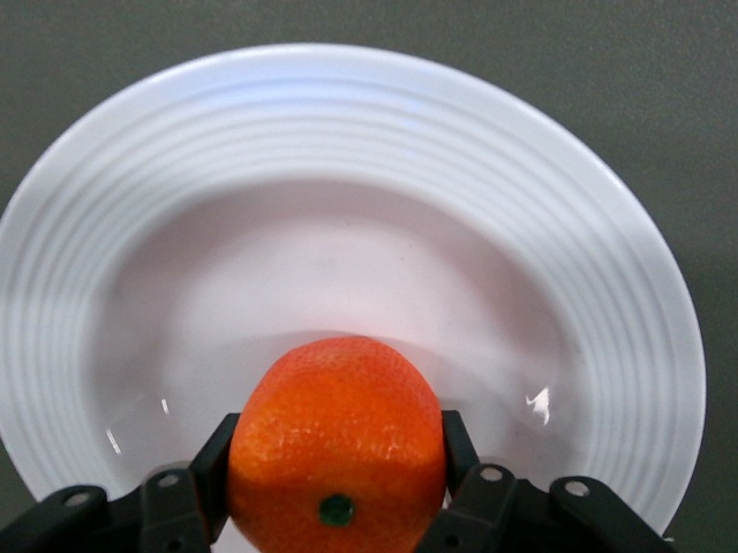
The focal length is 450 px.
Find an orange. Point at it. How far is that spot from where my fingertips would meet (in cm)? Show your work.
Where the fingertips would meet: pixel (344, 450), depth ≈ 16.4 cm
Orange: pixel (337, 460), depth ≈ 11.2 cm
Forward = object depth − fingertip depth = 11.2 − 16.4 = -5.2 cm
Right of the fingertips ≈ 0.1 cm
Down from the fingertips ≈ -1.7 cm
Straight-line distance = √(forward² + right² + down²) = √((-5.2)² + 0.1² + (-1.7)²) = 5.5 cm
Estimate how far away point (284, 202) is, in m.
0.129
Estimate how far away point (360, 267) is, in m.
0.143
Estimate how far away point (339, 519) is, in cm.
11.3
